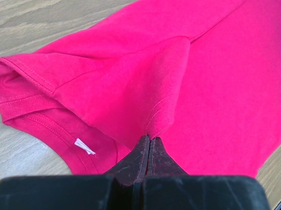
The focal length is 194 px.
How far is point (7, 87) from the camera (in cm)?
21.7
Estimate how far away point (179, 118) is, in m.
0.301
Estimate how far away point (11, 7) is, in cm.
23.5
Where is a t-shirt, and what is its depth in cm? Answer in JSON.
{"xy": [222, 71], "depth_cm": 34.4}
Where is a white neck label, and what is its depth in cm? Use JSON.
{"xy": [81, 145], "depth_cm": 23.2}
